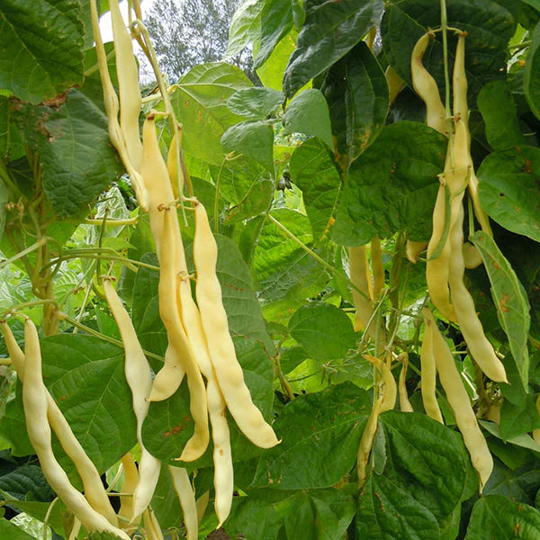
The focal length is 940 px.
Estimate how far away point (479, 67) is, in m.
0.693
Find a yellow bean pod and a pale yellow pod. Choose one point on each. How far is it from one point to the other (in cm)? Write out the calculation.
Yellow bean pod: at (224, 338), depth ≈ 59.5 cm
Pale yellow pod: at (179, 348), depth ≈ 58.6 cm
Offset across the image ≈ 2.8 cm
Depth offset = 59.5 - 58.6 = 0.9 cm
Total distance = √(offset across the image² + depth offset²) = √(2.8² + 0.9²) = 2.9 cm
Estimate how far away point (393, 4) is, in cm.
70.1
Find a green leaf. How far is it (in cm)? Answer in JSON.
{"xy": [508, 301], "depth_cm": 64.1}
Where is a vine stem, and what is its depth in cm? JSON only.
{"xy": [99, 334], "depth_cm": 64.0}
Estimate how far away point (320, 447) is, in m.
0.731
